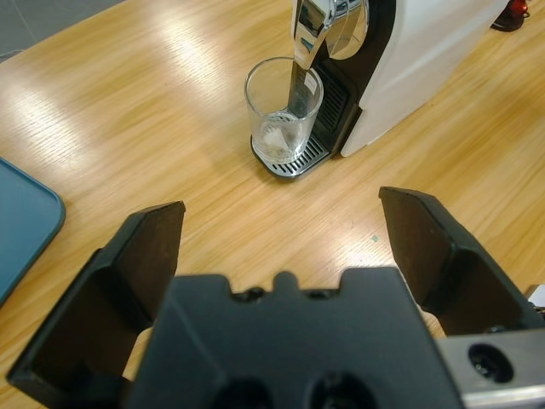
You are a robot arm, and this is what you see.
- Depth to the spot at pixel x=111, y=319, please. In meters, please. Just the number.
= 0.08
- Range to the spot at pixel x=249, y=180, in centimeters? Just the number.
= 32
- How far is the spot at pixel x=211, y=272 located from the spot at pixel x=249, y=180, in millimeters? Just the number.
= 122
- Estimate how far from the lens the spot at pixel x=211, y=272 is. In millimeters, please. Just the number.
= 289
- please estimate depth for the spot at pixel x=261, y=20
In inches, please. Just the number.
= 16
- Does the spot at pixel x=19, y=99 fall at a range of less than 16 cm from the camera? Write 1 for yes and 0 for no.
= 0
